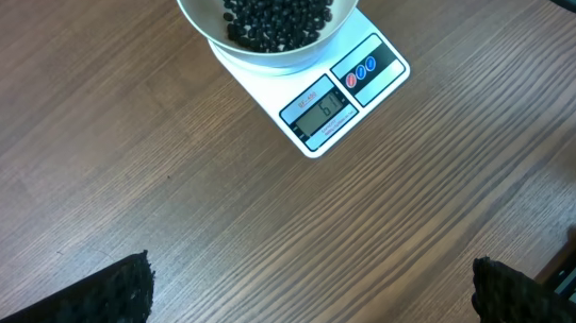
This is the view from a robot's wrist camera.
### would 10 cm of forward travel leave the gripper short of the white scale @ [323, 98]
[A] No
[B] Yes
[B]

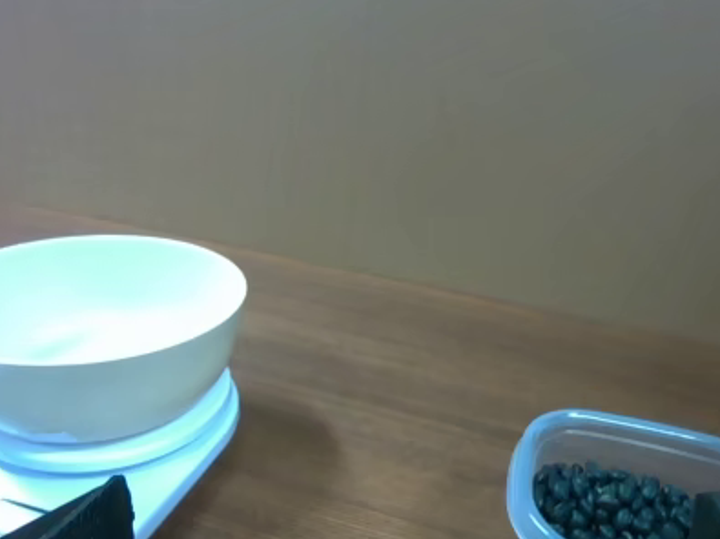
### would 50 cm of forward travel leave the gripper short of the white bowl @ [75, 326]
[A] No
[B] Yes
[A]

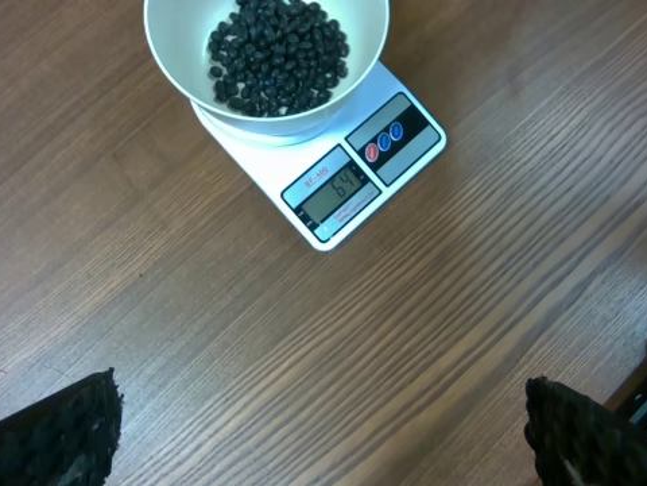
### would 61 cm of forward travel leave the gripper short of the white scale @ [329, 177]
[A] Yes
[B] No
[B]

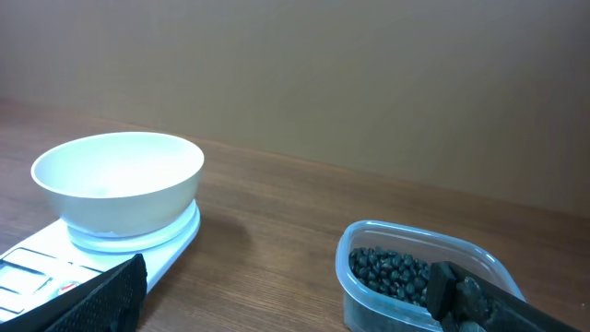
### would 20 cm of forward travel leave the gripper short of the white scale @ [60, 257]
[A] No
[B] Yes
[A]

